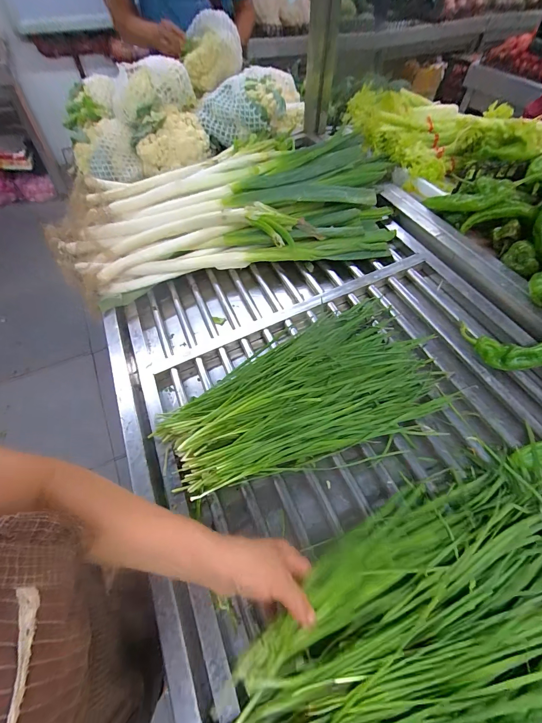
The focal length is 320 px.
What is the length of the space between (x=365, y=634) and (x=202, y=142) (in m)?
1.245

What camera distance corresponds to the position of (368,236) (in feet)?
2.295

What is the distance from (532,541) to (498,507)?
0.042m

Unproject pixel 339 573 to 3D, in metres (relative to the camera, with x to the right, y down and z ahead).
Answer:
(0.072, 0.225, 0.339)

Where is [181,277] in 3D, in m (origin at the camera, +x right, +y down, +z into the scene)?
(-0.210, -0.195, 0.749)

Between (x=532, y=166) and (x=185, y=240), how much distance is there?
30.60 inches

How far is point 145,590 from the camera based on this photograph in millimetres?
553

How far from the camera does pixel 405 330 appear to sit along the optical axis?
57.9 centimetres

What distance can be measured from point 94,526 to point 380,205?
802 mm

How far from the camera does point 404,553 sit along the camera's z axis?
34.5 cm

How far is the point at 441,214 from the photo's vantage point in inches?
28.98

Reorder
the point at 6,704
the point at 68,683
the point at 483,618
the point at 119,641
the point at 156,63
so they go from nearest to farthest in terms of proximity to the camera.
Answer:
the point at 6,704, the point at 68,683, the point at 483,618, the point at 119,641, the point at 156,63

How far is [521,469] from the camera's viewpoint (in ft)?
1.383

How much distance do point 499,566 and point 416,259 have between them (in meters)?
0.549

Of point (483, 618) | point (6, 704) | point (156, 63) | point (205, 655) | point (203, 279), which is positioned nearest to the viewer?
point (6, 704)

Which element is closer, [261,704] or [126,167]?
[261,704]

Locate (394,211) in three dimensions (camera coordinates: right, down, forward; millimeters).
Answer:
(287, -348, 746)

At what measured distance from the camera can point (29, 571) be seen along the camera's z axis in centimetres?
20.3

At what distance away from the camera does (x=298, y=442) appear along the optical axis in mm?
459

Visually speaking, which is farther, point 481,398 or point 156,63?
point 156,63

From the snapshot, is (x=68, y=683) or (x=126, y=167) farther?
(x=126, y=167)

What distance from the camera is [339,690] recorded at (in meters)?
0.283

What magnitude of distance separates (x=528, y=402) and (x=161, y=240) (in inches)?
29.54
